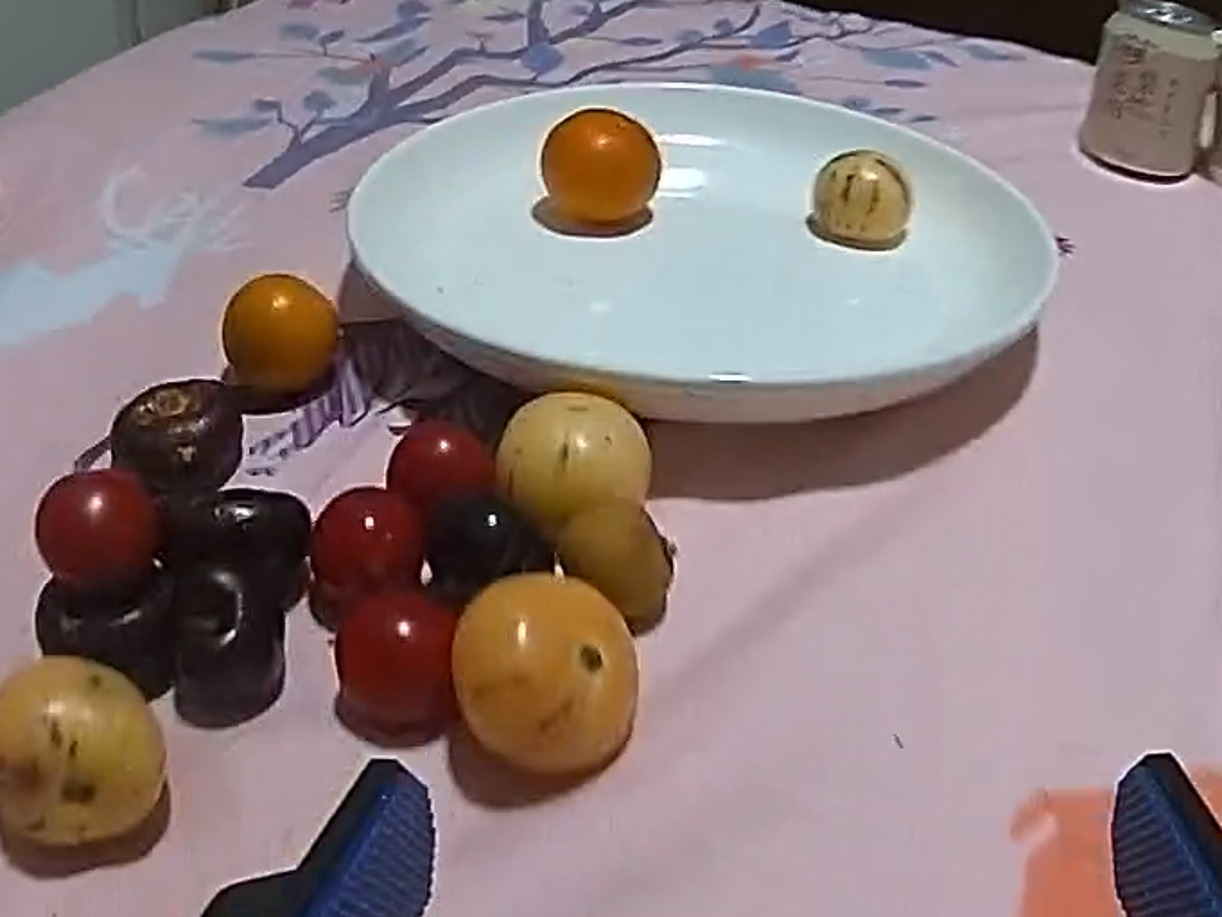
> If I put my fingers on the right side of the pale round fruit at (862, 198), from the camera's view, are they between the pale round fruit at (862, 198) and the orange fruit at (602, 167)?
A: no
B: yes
A
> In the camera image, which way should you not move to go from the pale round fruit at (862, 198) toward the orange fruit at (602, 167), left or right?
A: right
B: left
A
